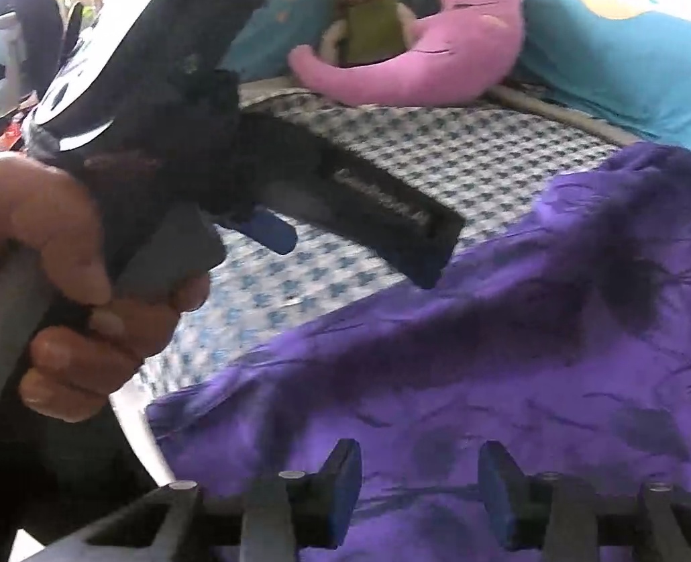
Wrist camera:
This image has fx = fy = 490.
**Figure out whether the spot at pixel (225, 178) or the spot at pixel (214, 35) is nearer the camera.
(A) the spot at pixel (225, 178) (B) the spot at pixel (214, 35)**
B

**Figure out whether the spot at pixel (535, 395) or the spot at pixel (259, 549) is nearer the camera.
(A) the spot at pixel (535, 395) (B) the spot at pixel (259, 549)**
B

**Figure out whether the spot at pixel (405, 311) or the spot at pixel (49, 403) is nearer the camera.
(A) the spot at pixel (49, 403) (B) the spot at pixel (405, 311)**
A

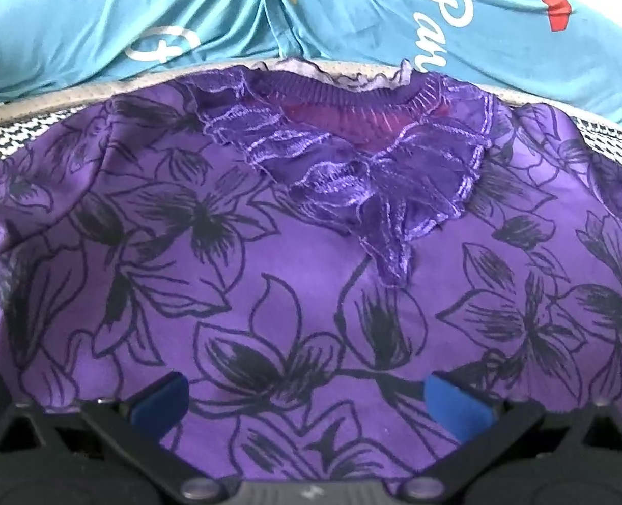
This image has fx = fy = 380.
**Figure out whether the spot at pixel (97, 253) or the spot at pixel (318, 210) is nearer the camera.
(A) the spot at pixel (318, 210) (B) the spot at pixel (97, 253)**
B

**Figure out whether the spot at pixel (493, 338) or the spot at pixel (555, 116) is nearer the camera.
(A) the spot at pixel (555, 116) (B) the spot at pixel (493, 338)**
B

